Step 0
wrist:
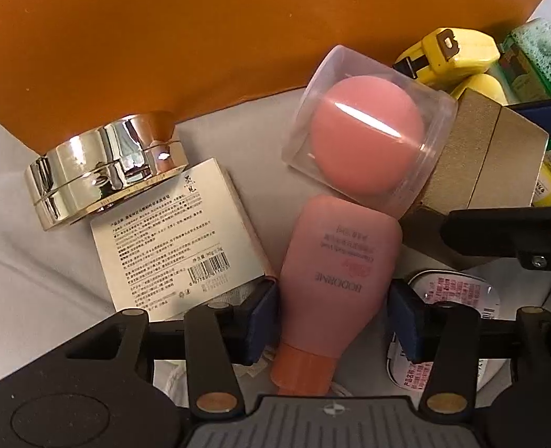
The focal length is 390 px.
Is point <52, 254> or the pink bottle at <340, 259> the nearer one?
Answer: the pink bottle at <340, 259>
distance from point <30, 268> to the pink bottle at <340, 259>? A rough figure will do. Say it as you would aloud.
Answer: sixteen centimetres
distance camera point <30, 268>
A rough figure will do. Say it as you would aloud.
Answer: eighteen centimetres
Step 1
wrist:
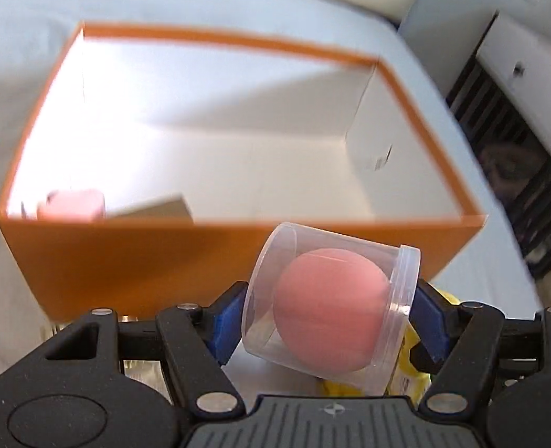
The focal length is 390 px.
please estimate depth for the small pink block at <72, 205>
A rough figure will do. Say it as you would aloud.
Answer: twenty-five centimetres
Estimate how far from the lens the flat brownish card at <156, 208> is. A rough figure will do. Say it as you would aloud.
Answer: twenty-six centimetres
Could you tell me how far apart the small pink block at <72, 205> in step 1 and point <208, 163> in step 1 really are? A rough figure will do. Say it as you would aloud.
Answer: fifteen centimetres
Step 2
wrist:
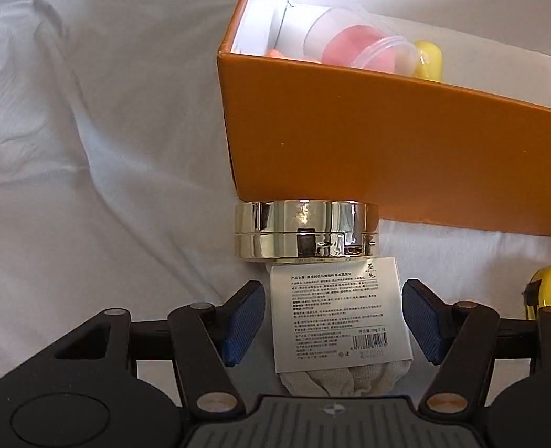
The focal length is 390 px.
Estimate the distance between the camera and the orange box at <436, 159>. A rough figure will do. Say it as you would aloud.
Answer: seventeen centimetres
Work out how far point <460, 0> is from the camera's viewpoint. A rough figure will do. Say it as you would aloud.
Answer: twenty-eight centimetres
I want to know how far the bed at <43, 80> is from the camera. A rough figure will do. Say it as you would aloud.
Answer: twenty-eight centimetres
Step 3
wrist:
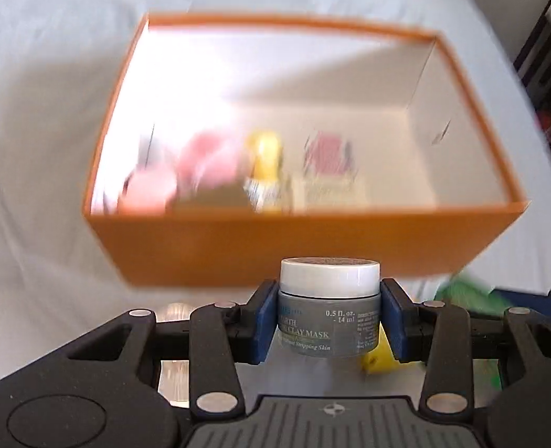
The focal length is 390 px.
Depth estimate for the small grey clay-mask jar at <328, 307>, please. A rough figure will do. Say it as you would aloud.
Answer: thirteen centimetres
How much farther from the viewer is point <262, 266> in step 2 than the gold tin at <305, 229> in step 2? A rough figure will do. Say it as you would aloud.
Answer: four centimetres
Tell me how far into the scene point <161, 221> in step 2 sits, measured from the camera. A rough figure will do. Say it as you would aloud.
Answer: twenty-three centimetres
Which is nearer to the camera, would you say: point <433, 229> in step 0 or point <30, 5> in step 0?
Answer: point <30, 5> in step 0
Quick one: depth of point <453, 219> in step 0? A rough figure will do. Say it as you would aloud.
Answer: twelve centimetres
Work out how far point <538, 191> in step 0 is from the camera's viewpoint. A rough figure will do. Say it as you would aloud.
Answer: sixteen centimetres
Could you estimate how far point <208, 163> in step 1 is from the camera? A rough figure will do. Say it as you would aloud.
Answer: thirty-seven centimetres
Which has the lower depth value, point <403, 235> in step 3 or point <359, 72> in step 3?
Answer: point <403, 235> in step 3
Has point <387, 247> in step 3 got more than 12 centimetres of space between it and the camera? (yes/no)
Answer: yes
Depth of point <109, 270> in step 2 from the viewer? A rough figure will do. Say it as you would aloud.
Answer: twenty-two centimetres
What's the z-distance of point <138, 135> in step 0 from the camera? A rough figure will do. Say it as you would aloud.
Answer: fifteen centimetres
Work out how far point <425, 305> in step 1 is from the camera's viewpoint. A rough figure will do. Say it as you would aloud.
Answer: twelve centimetres
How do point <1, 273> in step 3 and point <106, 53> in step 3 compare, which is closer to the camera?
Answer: point <1, 273> in step 3
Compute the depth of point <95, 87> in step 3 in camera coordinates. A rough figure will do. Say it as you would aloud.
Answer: forty-two centimetres
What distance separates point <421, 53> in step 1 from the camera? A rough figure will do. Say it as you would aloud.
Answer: one hundred centimetres
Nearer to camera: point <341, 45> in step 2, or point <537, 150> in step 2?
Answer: point <537, 150> in step 2
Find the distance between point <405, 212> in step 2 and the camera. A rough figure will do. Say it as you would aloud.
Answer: twenty-two centimetres
